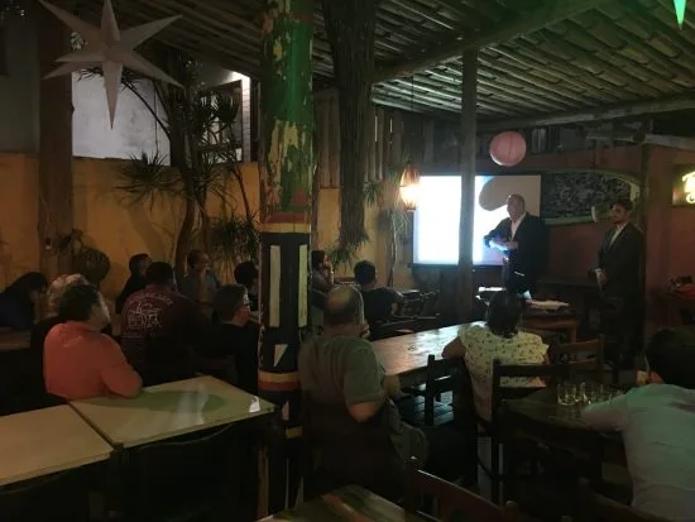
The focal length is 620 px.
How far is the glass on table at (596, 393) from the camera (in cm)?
306.1
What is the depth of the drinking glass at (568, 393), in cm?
301.3
